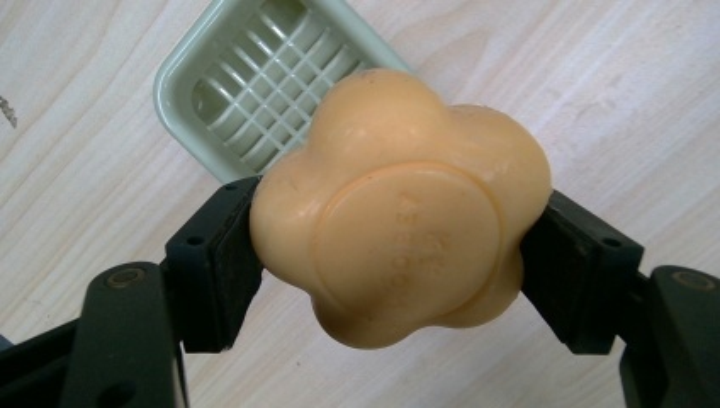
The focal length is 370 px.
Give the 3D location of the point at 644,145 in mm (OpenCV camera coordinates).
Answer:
(137, -28, 176)

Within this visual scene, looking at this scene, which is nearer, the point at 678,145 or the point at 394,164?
the point at 394,164

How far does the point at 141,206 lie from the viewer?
0.191m

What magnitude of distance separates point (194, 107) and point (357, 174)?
121 mm

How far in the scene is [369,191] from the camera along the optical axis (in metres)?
0.070

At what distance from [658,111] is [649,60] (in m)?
0.024

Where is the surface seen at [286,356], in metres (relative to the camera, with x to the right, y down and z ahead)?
(-0.042, 0.085, 0.206)

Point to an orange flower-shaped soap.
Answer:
[399,208]

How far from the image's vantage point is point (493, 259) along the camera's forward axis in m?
0.079

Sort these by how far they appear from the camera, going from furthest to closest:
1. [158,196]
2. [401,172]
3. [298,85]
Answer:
[158,196] → [298,85] → [401,172]

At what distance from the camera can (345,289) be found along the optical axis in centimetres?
7.7

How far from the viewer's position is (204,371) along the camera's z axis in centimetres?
21.1

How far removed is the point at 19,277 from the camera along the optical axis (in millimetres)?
203

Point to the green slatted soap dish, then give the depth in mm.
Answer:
[255, 77], 166 mm

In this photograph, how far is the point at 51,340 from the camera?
61 millimetres

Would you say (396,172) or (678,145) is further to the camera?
(678,145)

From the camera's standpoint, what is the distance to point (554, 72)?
17.0cm

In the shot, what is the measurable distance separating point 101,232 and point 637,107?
0.276 m

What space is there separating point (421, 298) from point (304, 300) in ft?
0.428
